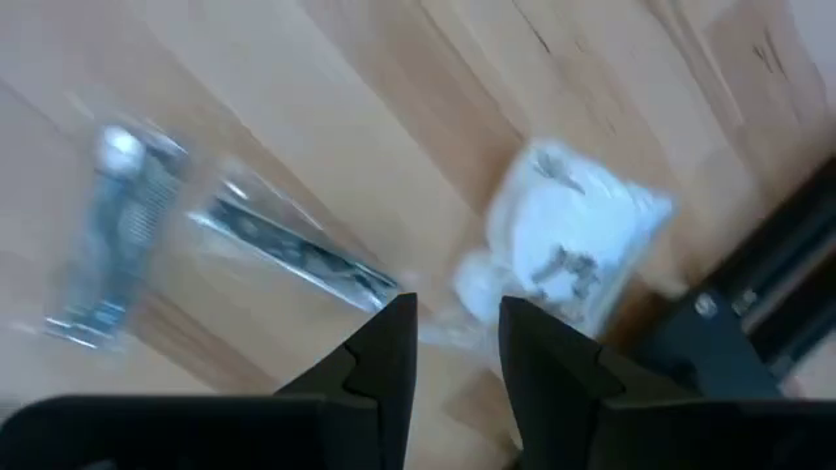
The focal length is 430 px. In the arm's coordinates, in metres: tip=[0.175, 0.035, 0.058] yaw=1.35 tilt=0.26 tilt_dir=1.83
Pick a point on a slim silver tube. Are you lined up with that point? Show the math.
Slim silver tube: pixel (294, 256)
Going straight down, the gripper lands at: (404, 240)
Gap right in the image ≈ -0.044 m
Gap up in the image ≈ -0.004 m
Image right, in the arm's axes = (cos(yaw), sin(yaw)) = (cos(1.35), sin(1.35)) = (0.219, 0.976)
Image up, in the arm's axes = (-sin(yaw), cos(yaw)) = (-0.976, 0.219)
Move = gap right × image right + gap up × image up = -0.044 × (0.219, 0.976) + (-0.004) × (-0.976, 0.219) = (-0.006, -0.044) m
New position = tip + move = (0.175, 0.035) + (-0.006, -0.044) = (0.169, -0.009) m
Length of the move = √((-0.006)² + (-0.044)²) = 0.044 m
Lined up (within 0.02 m)? 0.044 ≥ 0.02, so no
